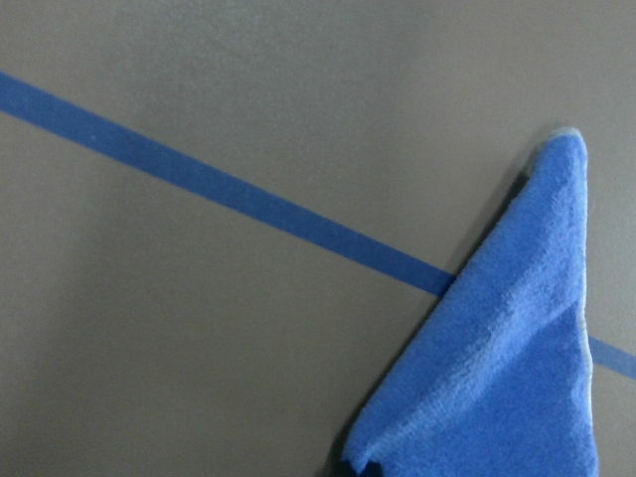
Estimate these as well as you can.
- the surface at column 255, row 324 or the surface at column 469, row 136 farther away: surface at column 469, row 136
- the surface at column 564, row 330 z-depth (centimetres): 18.6
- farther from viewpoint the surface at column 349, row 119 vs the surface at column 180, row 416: surface at column 349, row 119
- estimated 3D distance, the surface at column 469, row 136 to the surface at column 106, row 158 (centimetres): 13.0
